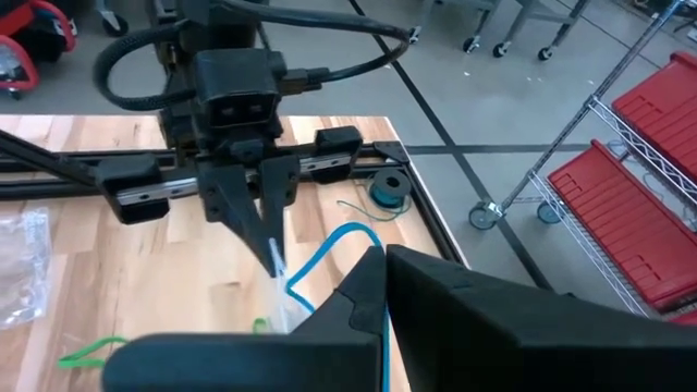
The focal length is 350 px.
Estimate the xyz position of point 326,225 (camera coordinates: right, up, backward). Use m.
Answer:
(-0.039, -0.044, -0.565)

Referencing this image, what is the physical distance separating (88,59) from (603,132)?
10.553 feet

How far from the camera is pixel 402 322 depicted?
75 mm

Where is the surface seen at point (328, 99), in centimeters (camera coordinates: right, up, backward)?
(-13.3, 58.2, -208.4)

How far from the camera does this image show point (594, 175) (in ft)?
4.002

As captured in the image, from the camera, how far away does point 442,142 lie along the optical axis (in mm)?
2048

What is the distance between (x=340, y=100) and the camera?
2.100 metres

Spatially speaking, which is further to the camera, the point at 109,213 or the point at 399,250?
the point at 109,213

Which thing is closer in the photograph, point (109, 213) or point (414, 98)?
point (109, 213)

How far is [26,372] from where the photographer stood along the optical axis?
14.04 inches

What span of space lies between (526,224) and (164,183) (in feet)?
5.882

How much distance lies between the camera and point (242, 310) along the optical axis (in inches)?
17.58

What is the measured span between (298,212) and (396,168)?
0.206 meters

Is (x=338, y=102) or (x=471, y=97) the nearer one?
(x=338, y=102)

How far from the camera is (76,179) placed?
47.8cm

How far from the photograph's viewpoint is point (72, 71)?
1708 millimetres

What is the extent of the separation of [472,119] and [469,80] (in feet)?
1.794

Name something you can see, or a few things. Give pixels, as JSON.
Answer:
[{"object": "blue rubber band", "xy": [323, 249]}]
